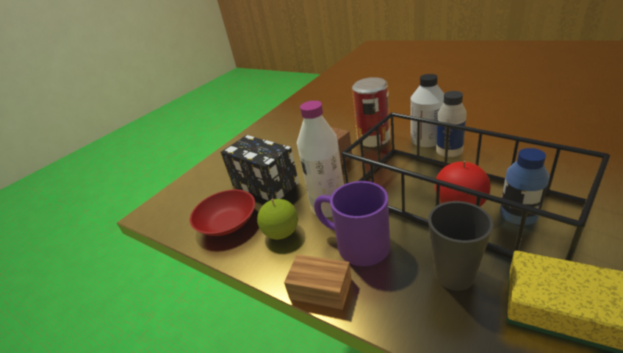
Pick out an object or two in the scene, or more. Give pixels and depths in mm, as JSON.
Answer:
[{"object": "cup", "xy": [456, 254], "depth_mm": 379}, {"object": "bottle", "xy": [455, 116], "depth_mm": 600}]

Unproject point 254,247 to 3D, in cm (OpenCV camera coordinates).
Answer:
(-8.6, 10.7, 53.7)

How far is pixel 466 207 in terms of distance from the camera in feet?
1.349

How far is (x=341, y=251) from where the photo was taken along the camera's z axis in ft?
1.584

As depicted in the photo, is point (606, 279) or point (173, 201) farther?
point (173, 201)

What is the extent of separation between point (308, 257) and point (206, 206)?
0.237 m

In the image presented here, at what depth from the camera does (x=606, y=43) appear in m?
0.945

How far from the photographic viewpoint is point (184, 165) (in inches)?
100.02

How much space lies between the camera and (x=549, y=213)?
1.267 feet

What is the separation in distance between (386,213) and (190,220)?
0.314 meters

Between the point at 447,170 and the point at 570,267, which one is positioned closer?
the point at 570,267

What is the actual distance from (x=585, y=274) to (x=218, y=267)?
1.459 ft

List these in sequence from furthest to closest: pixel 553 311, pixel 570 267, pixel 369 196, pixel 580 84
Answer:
pixel 580 84 > pixel 369 196 > pixel 570 267 > pixel 553 311

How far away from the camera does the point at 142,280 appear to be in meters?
1.700

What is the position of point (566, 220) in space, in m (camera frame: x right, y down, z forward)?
(0.269, 0.047, 0.376)

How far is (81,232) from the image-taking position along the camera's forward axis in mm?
2096

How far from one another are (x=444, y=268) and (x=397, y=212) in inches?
5.80

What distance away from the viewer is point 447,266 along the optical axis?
400 millimetres
